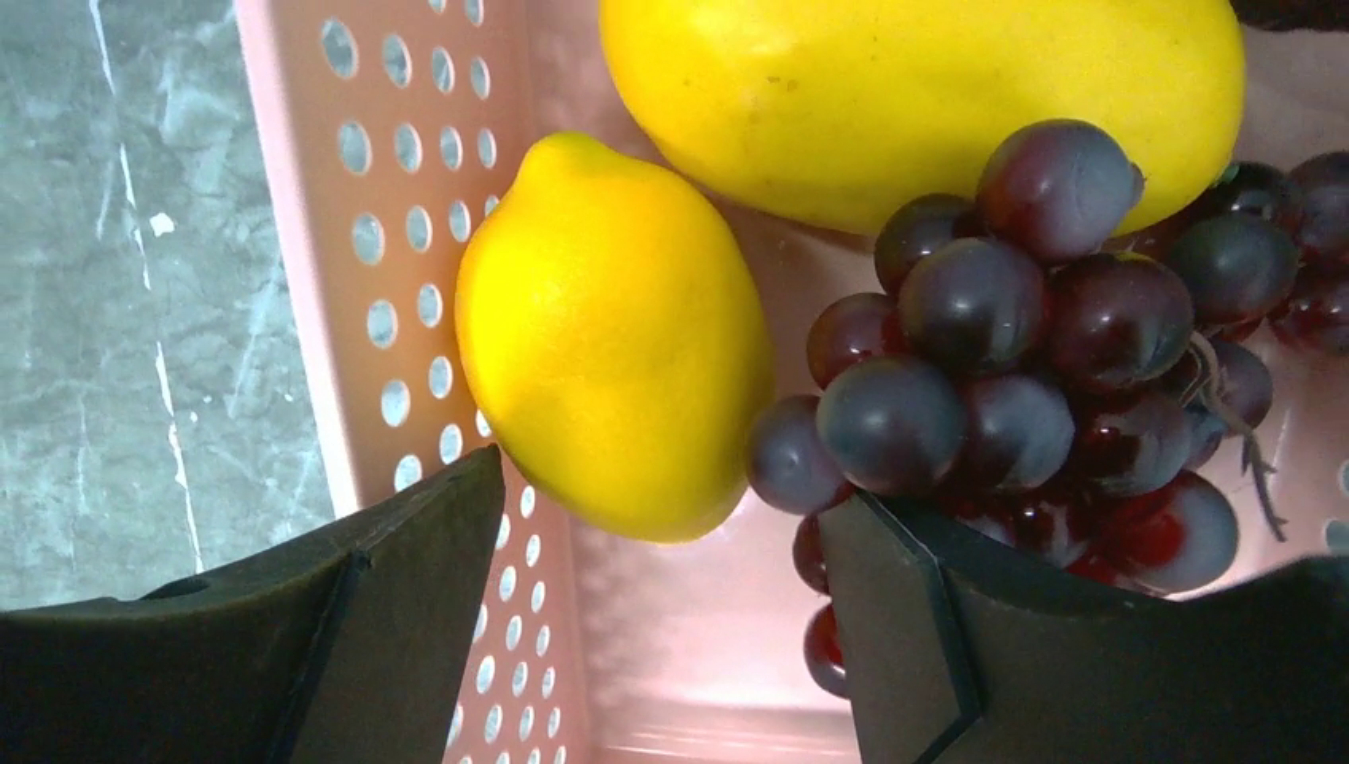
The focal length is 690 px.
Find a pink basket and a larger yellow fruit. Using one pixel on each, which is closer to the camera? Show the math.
Pink basket: pixel (633, 664), depth: about 22.2 cm
Larger yellow fruit: pixel (831, 107), depth: about 11.3 cm
Depths: 11.3 < 22.2
Closer to the camera: larger yellow fruit
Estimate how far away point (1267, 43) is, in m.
0.144
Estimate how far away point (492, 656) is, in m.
0.166
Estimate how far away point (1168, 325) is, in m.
0.099
